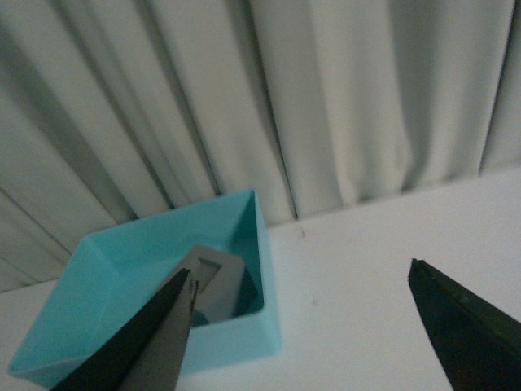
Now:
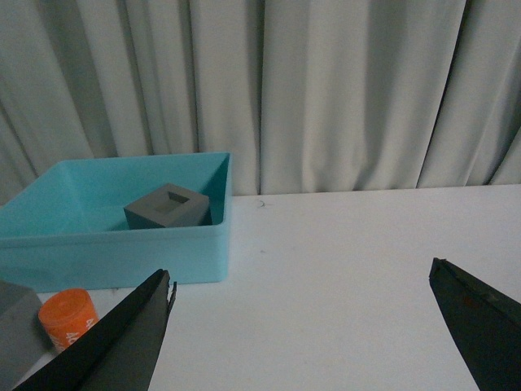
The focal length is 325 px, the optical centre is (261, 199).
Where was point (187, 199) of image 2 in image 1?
[220, 265]
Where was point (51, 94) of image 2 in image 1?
[53, 177]
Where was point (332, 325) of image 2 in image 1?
out of view
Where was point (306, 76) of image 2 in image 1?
[323, 89]
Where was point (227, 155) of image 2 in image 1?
[251, 193]
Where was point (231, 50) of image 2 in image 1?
[227, 82]
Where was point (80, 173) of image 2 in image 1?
[106, 244]
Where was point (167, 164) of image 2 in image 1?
[190, 216]
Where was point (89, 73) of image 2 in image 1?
[83, 145]
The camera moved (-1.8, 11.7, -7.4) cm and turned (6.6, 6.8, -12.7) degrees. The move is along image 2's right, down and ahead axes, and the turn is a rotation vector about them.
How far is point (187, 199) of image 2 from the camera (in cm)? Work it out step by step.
Same point in image 1: (220, 265)
Lens distortion: small
Corrected for the turn = (220, 265) rotated by (-6.6, -6.8, 12.7) degrees = (160, 291)
Shift in y = 291 - 199 = 92 px
Pixels from centre = 291 - 199 = 92 px
Depth = (focal length * move down - pixels from centre * move ahead) / shift = (325 * 11.7 - 92 * (-7.4)) / 92 = (3802.5 - (-680.8)) / 92 = 4483.3 / 92 = 48.7 cm
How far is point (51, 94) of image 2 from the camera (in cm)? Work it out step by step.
Same point in image 1: (53, 177)
Lens distortion: small
Corrected for the turn = (53, 177) rotated by (-6.6, -6.8, 12.7) degrees = (3, 161)
Shift in y = 161 - 94 = 67 px
Pixels from centre = 161 - 199 = -38 px
Depth = (focal length * move down - pixels from centre * move ahead) / shift = (325 * 11.7 - (-38) * (-7.4)) / 67 = (3802.5 - 281.2) / 67 = 3521.3 / 67 = 52.6 cm
